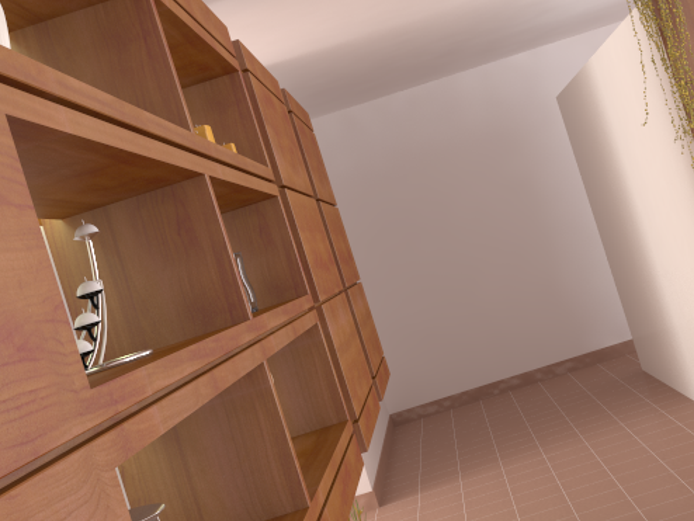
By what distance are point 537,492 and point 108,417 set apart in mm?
5014

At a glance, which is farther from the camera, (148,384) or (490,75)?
(490,75)

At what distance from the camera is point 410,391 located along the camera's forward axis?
980 cm

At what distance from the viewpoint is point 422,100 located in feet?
32.0

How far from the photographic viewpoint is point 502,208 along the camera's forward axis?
383 inches

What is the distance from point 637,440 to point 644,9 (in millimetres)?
2375

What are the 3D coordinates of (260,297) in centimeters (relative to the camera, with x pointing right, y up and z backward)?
(-22, -9, -324)

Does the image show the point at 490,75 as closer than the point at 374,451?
No

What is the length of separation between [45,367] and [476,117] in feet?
29.1

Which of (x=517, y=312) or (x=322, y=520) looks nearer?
(x=322, y=520)

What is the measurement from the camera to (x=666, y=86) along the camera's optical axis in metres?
5.19

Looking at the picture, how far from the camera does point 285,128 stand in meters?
4.08

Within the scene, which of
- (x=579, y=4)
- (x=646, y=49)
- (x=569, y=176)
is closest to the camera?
(x=646, y=49)

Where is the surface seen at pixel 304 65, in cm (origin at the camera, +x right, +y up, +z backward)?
(-25, 113, -723)

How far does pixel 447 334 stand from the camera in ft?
32.1

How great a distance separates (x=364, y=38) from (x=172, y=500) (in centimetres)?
507

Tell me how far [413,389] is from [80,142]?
8.48m

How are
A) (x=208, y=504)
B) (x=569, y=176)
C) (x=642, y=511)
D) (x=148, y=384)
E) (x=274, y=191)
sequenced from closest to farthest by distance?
(x=148, y=384) → (x=208, y=504) → (x=274, y=191) → (x=642, y=511) → (x=569, y=176)

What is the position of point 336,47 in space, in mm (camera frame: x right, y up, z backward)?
(-58, 1196, -6957)

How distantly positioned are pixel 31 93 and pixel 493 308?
8.59 m

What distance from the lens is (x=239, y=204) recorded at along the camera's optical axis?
309cm

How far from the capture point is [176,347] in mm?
1795

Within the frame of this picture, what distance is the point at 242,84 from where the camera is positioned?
3228 mm
